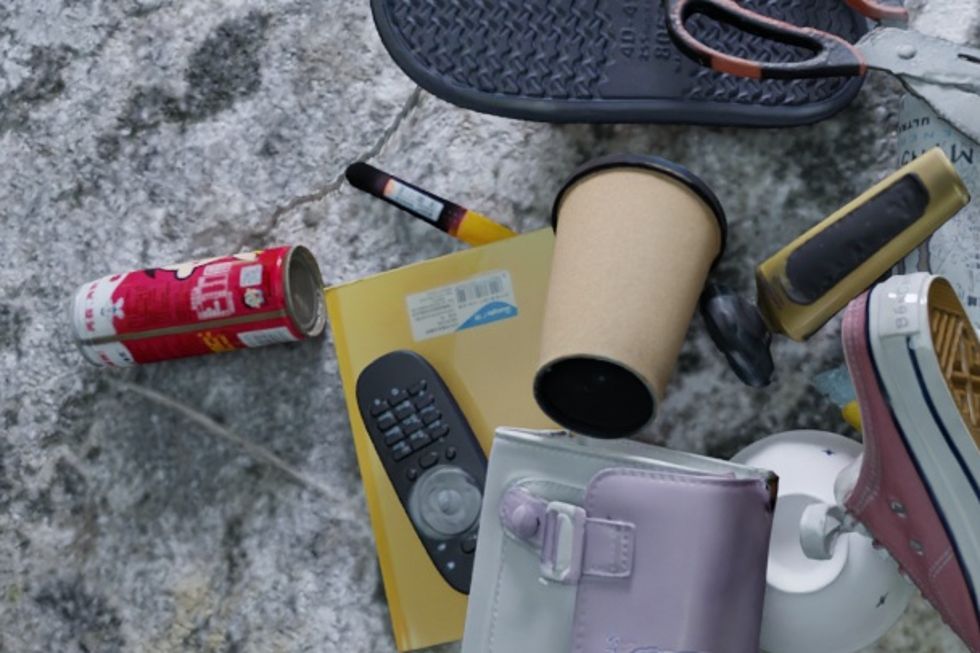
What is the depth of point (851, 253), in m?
0.704
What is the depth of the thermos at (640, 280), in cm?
73.6
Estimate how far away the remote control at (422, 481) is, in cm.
78.4
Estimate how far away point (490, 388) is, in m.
0.795
